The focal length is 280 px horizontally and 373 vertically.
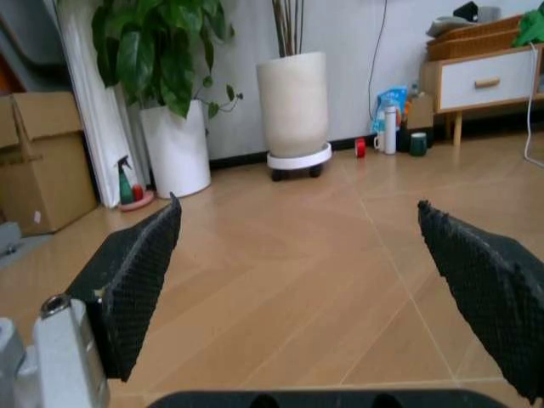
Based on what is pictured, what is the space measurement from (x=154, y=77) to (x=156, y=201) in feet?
1.793

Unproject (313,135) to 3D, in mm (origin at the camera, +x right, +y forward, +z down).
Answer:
(233, 1520, -292)

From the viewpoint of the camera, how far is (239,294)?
808 millimetres

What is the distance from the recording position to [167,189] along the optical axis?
166.2 cm

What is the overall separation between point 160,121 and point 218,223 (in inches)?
25.18

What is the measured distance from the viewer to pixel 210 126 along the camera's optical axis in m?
2.087

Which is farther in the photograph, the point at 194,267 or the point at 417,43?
the point at 417,43

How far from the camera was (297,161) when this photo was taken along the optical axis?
1.534 metres

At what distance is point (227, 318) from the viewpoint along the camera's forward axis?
0.733m

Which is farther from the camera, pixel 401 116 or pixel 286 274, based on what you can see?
pixel 401 116

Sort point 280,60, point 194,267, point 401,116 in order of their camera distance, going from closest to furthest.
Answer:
point 194,267 → point 280,60 → point 401,116

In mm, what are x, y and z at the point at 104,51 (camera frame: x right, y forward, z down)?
(-879, 1425, -609)

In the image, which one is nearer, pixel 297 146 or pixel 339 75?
pixel 297 146

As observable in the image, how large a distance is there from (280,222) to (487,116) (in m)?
1.694

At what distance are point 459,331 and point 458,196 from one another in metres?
0.680

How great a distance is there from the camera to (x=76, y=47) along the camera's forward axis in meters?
1.518

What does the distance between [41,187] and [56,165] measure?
0.434ft

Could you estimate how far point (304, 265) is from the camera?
878mm

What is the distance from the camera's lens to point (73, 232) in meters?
1.454

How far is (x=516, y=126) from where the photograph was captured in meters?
1.852

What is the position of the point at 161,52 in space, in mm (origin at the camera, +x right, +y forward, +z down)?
(-592, 1476, -624)

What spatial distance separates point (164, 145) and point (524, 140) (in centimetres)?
208.6

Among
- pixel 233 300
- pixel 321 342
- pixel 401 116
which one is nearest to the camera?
pixel 321 342
